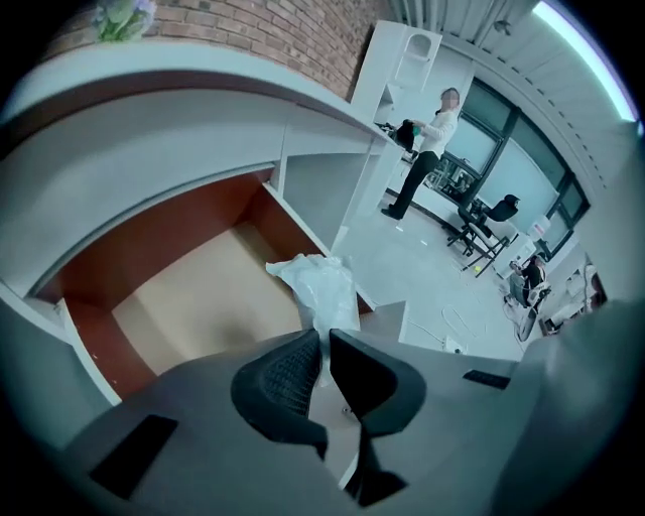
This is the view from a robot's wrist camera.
* **pixel <410, 291> camera depth:** 106.3 cm
* **camera-to-person distance:** 128.7 cm
